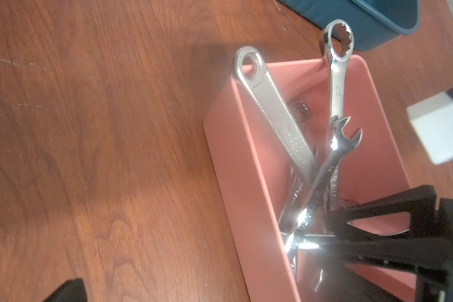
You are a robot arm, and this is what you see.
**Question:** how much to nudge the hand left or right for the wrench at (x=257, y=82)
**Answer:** Right 3.7 centimetres

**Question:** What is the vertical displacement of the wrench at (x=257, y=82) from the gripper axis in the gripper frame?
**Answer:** Up 3.8 centimetres

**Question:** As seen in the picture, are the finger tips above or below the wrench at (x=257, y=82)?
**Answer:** Below

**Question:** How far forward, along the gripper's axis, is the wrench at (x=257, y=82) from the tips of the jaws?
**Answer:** 12.2 centimetres

